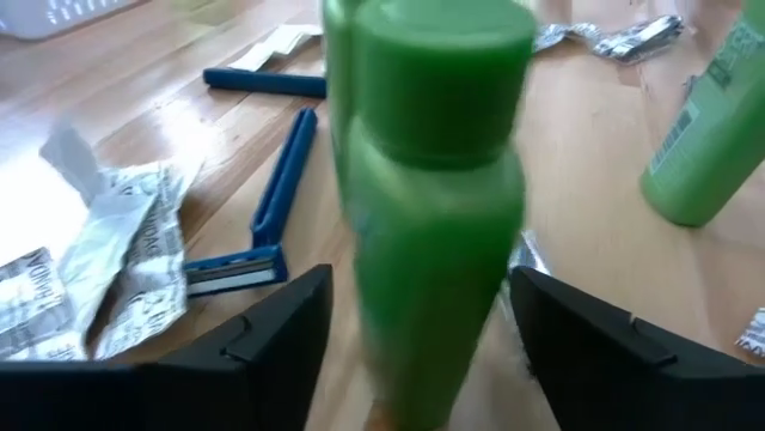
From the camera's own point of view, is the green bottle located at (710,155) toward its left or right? right
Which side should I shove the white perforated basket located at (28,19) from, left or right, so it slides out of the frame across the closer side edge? right
